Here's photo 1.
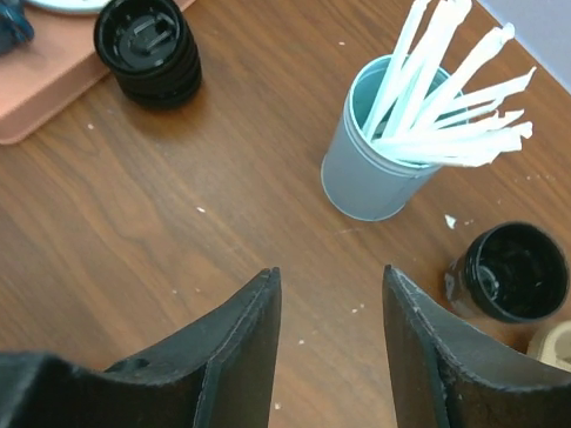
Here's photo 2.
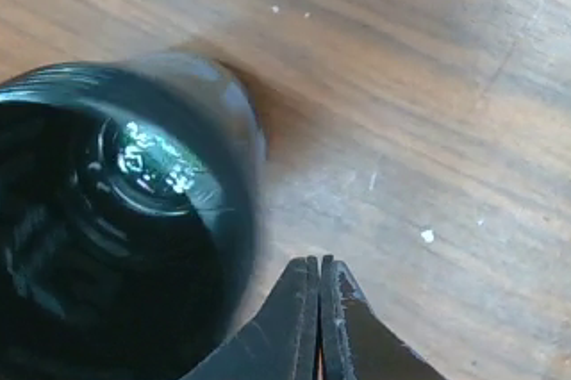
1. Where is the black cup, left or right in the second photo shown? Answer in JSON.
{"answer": "left"}
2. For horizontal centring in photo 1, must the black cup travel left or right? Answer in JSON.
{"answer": "left"}
